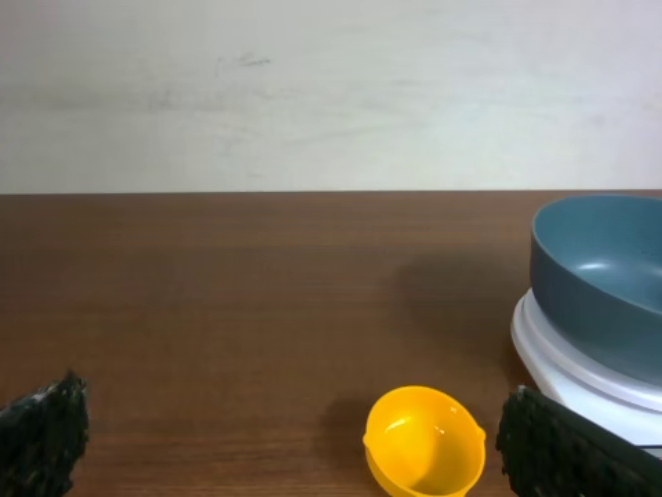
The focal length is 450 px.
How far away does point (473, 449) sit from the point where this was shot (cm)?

approximately 25 cm

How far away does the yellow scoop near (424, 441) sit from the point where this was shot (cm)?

approximately 27 cm

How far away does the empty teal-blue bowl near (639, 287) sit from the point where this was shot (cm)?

approximately 37 cm

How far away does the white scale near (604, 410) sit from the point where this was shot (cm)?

approximately 29 cm

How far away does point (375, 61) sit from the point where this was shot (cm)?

approximately 55 cm

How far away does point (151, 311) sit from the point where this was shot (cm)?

approximately 39 cm

